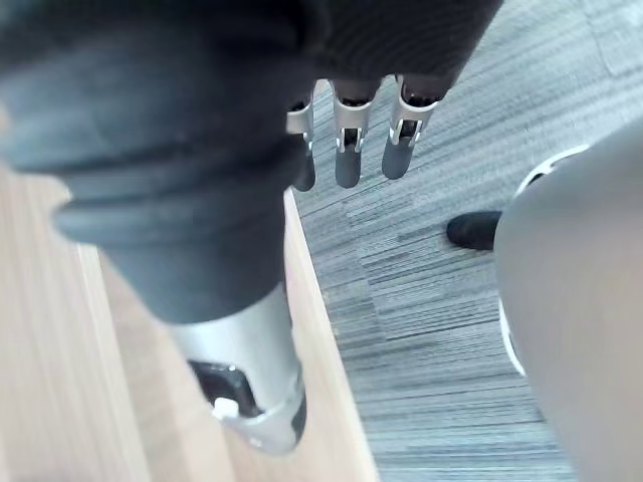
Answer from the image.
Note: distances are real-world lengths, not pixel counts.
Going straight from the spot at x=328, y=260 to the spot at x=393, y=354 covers 240 mm.
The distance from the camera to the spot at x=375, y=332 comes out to 636 mm.
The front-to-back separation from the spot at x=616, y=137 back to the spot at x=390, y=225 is 468 mm.
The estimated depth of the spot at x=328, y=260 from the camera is 682 mm.
